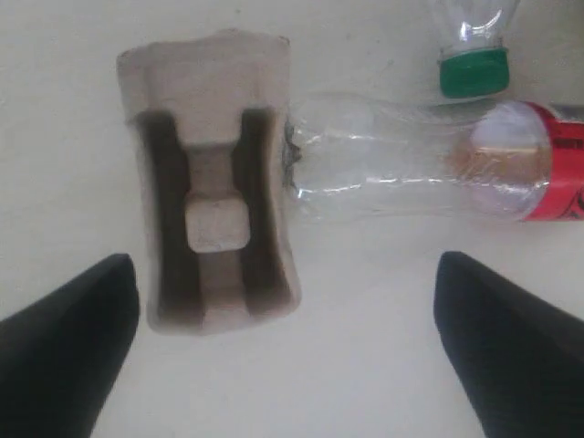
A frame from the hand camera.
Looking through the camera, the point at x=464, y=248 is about 26.7 centimeters away.
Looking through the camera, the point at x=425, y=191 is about 25.7 centimeters away.
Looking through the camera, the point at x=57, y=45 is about 22.7 centimeters away.
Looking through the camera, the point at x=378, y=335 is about 25.5 centimeters away.
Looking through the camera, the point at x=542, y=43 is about 28.0 centimeters away.
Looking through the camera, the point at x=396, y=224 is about 25.9 centimeters away.
